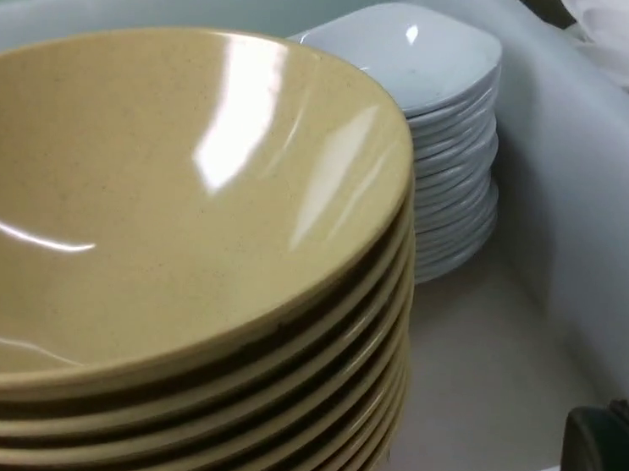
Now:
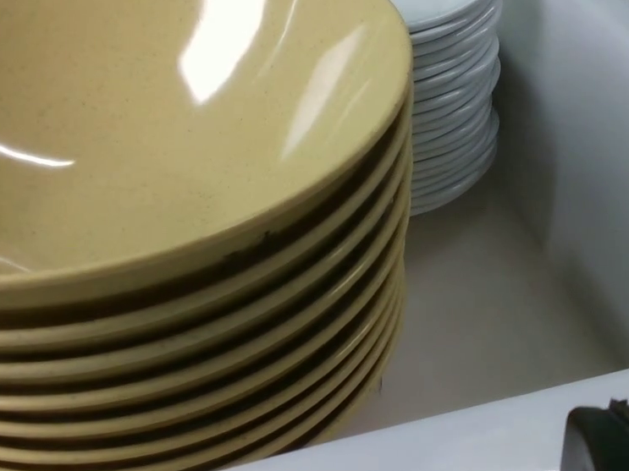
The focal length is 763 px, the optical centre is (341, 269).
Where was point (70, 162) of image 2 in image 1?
[91, 245]
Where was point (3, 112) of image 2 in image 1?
[28, 197]
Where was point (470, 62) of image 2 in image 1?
[469, 140]
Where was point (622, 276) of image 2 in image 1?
[621, 344]
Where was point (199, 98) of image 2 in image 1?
[214, 182]
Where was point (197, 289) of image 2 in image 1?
[215, 378]
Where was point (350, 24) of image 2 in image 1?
[355, 115]
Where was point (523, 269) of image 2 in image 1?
[525, 335]
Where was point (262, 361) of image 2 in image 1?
[274, 441]
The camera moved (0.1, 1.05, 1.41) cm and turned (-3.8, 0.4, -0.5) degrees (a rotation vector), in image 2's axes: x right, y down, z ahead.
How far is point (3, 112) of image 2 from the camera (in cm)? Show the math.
Match in image 1: (28, 197)
Lens distortion: small
With the camera's turn undone = (28, 197) rotated by (3.8, -0.4, 0.5) degrees = (20, 142)
Parallax in y = 142 - 112 = 30 px
Pixels from centre = 142 - 269 = -127 px
Depth = (focal length × move down - pixels from centre × move ahead) / parallax = (763 × 1.05 - (-127) × 1.41) / 30 = (801.15 - (-179.07)) / 30 = 980.22 / 30 = 32.7 cm
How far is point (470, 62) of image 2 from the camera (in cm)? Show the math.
Match in image 1: (469, 140)
Lens distortion: small
With the camera's turn undone = (469, 140) rotated by (3.8, -0.4, 0.5) degrees = (467, 89)
Parallax in y = 89 - 62 = 27 px
Pixels from centre = 89 - 269 = -180 px
Depth = (focal length × move down - pixels from centre × move ahead) / parallax = (763 × 1.05 - (-180) × 1.41) / 27 = (801.15 - (-253.8)) / 27 = 1054.95 / 27 = 39.1 cm
